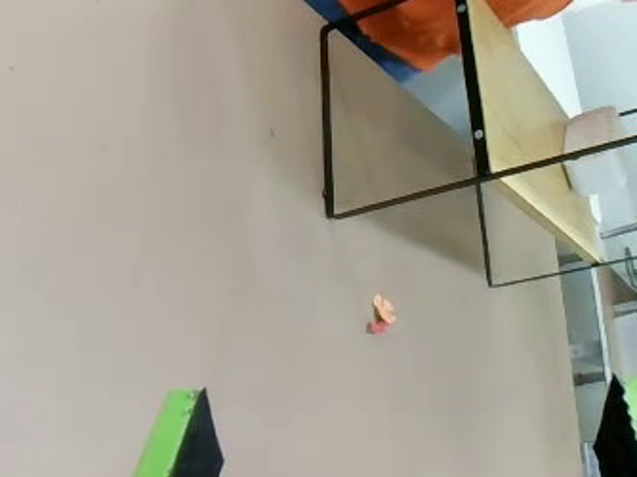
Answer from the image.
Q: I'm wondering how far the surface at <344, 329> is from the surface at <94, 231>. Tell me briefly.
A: Close to 26.9 centimeters.
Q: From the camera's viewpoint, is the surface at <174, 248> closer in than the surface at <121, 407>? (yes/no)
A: No
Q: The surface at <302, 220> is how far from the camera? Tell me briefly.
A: Roughly 58.3 centimeters.
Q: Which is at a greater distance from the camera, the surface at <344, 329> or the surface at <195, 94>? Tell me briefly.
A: Probably the surface at <344, 329>.
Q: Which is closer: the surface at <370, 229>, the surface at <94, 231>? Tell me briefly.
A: The surface at <94, 231>, by the look of it.
